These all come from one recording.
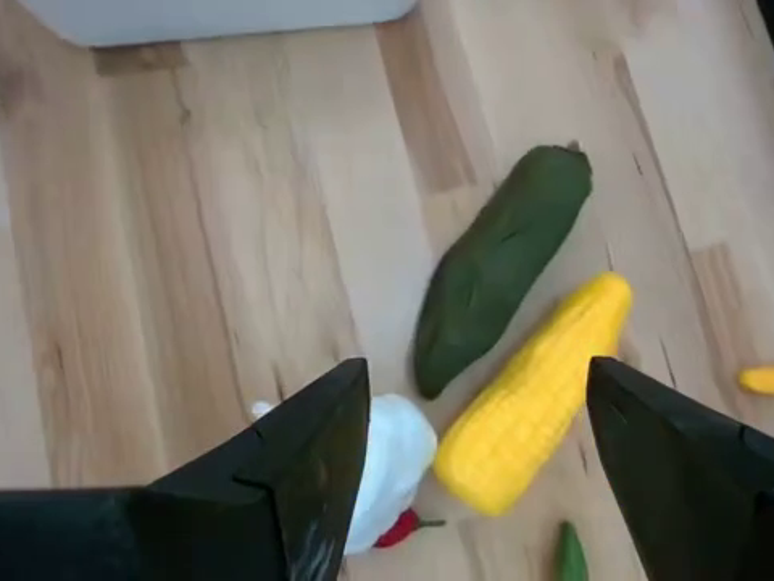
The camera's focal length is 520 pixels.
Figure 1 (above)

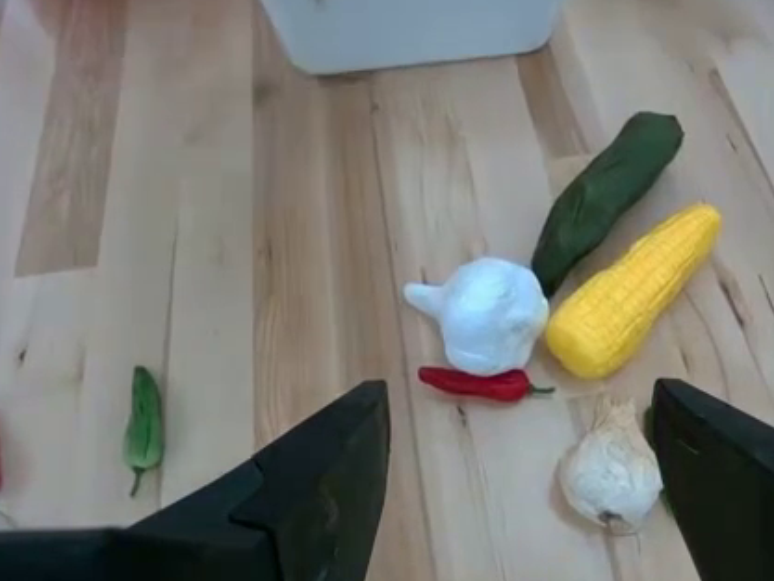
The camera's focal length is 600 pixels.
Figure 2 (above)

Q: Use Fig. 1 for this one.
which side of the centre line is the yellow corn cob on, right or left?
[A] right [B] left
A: A
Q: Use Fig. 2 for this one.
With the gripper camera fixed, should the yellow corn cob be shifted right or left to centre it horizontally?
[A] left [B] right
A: A
